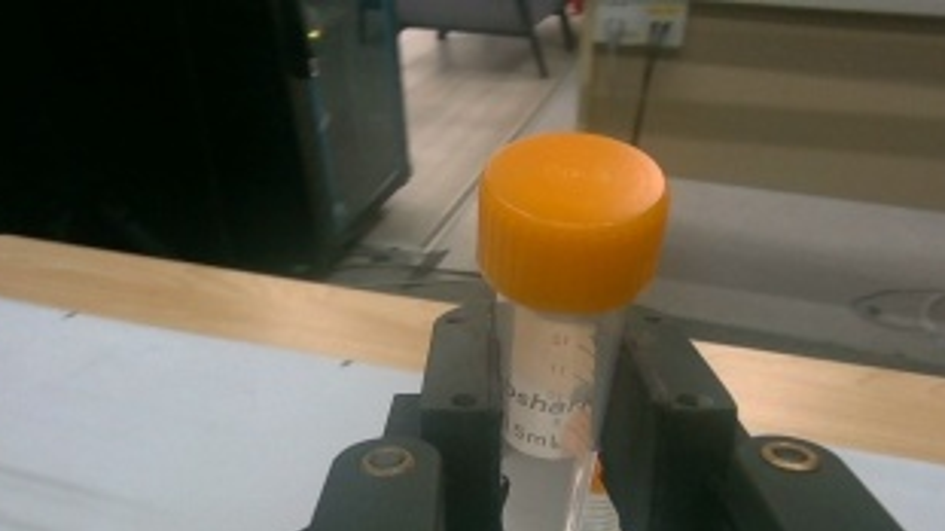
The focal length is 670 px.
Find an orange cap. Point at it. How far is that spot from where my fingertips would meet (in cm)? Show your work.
Where the fingertips would meet: at (554, 404), depth ≈ 11.2 cm
Orange cap: at (571, 184), depth ≈ 6.2 cm
Forward = object depth − fingertip depth = 6.2 − 11.2 = -5.0 cm
Right of the fingertips ≈ -0.2 cm
Down from the fingertips ≈ -2.4 cm
Total distance = √(forward² + right² + down²) = √((-5.0)² + (-0.2)² + (-2.4)²) = 5.5 cm
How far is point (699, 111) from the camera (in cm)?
132.9
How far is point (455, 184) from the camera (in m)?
2.24
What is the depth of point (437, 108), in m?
2.85
